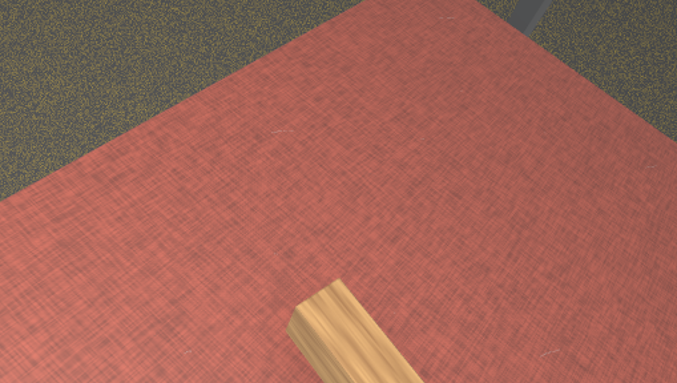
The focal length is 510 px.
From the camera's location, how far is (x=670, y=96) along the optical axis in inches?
84.96

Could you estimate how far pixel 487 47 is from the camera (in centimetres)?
63.4

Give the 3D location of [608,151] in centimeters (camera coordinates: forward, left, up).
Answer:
(57.7, -30.9, 4.6)

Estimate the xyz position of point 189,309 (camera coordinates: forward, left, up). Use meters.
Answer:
(0.360, 0.105, -0.083)

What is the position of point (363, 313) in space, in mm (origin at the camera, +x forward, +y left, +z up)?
(337, -17, -82)

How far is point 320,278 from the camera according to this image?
398mm

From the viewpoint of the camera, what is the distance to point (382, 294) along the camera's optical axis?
1.320 ft

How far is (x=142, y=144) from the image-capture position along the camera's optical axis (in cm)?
43.1

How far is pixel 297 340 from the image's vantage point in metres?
0.355

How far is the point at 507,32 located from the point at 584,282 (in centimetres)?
35.3

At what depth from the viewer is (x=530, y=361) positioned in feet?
1.308

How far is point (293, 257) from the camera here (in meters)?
0.403

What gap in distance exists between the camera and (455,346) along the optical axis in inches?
15.39
